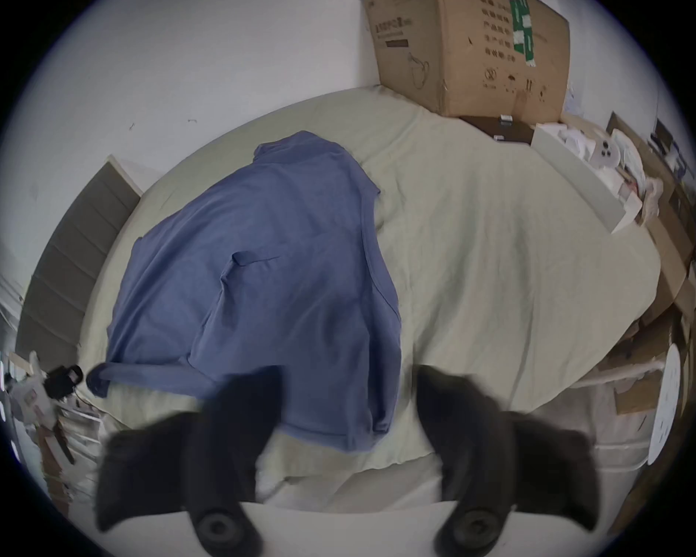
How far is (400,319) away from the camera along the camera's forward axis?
190mm

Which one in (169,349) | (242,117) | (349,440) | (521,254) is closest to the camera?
(349,440)

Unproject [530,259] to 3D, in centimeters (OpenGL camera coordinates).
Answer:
(22.0, 2.3, -19.1)

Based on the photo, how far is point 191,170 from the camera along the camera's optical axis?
0.60 meters

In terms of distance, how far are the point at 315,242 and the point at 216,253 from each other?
17.1cm

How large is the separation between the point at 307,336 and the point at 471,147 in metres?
0.44

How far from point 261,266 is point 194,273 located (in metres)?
0.14

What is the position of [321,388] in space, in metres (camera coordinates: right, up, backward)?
(-0.024, -0.099, -0.173)

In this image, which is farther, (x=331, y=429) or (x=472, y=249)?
(x=472, y=249)

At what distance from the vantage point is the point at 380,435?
14.6 centimetres

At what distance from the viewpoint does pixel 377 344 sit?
0.18 metres

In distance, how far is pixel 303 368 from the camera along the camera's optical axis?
185 millimetres

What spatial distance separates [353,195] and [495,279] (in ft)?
0.70

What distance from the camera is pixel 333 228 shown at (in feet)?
0.86

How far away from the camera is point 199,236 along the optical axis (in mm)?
327

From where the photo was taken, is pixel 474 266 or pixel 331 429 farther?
pixel 474 266

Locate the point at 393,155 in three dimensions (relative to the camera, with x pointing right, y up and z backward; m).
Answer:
(0.081, 0.218, -0.327)

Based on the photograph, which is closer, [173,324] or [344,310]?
[344,310]

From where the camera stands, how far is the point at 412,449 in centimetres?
13.6

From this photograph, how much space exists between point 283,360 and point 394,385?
10.9 centimetres

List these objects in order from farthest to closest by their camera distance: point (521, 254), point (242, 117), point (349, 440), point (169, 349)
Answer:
point (242, 117), point (169, 349), point (521, 254), point (349, 440)

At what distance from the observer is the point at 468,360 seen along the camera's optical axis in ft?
0.53

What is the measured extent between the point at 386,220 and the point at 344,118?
0.43m
